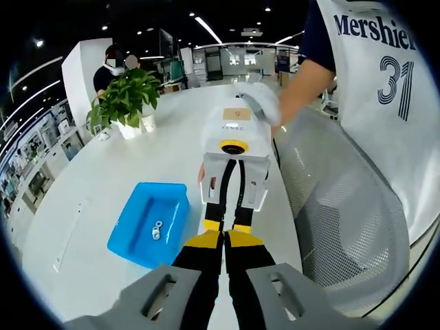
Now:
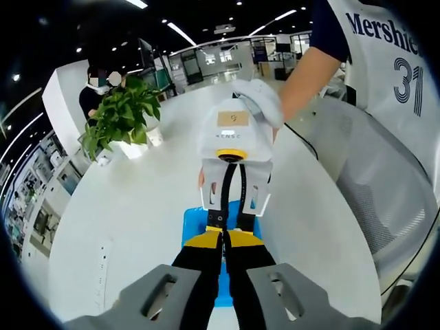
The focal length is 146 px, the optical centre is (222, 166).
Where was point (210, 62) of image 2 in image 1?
[234, 62]
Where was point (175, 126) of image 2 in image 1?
[173, 116]
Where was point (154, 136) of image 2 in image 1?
[148, 122]
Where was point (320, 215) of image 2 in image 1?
[256, 225]
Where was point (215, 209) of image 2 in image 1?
moved
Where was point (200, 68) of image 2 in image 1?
[221, 66]
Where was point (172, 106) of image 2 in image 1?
[180, 98]
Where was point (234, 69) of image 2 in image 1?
[254, 73]
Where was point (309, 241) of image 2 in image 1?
hidden
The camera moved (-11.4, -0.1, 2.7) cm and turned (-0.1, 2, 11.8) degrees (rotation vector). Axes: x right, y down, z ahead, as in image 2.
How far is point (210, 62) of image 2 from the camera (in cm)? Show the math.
Same point in image 1: (234, 62)
Lens distortion: too large to triangulate
Depth by eye ≈ 437.2 cm
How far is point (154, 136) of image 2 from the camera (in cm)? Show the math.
Same point in image 1: (148, 122)
Lens distortion: too large to triangulate
Depth by eye ≈ 56.2 cm
